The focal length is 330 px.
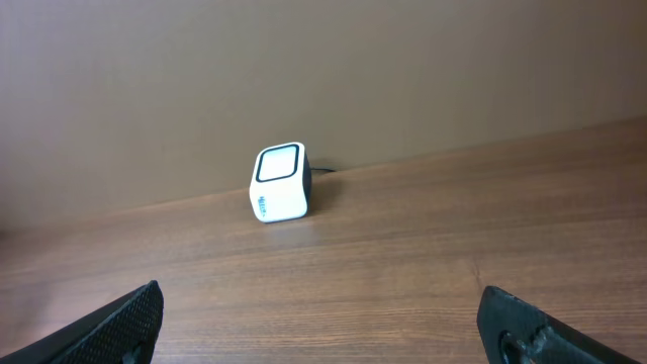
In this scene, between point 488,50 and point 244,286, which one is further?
point 488,50

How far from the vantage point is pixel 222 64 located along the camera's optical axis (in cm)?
57.7

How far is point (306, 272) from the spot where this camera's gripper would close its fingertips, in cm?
31.2

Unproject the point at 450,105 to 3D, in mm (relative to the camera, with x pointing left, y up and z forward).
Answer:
(-221, 128, 555)

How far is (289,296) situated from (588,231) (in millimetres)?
325

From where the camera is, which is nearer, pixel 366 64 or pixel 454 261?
pixel 454 261

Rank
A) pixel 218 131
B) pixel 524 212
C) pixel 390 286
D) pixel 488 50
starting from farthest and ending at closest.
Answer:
pixel 218 131 > pixel 488 50 > pixel 524 212 > pixel 390 286

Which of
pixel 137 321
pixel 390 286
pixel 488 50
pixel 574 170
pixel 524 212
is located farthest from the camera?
pixel 488 50

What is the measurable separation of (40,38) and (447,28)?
0.719m

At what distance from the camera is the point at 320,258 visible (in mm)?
415

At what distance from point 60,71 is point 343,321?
70.0 centimetres

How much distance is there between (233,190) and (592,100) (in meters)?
0.664

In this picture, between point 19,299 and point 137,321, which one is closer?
point 137,321

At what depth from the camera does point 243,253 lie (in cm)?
47.3

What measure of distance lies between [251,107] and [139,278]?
0.338 m

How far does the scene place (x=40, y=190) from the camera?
777 mm

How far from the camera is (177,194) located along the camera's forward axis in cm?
72.5

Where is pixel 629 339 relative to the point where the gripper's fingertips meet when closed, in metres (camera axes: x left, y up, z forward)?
(-0.224, -0.080, 0.142)

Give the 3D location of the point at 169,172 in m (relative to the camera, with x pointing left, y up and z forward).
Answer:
(0.324, 0.018, 0.701)

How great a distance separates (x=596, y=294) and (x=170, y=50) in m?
0.669

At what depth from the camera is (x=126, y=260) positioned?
54.6 cm

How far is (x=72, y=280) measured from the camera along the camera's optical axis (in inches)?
21.03

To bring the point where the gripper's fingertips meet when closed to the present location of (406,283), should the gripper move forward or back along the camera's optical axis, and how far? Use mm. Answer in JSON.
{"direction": "forward", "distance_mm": 246}

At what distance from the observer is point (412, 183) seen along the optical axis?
1.716ft

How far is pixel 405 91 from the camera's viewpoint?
555mm

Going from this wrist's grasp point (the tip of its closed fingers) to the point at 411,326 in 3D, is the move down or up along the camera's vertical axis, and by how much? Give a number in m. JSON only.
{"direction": "down", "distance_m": 0.096}

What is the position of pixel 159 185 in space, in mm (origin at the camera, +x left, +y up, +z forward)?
(357, -11, 722)
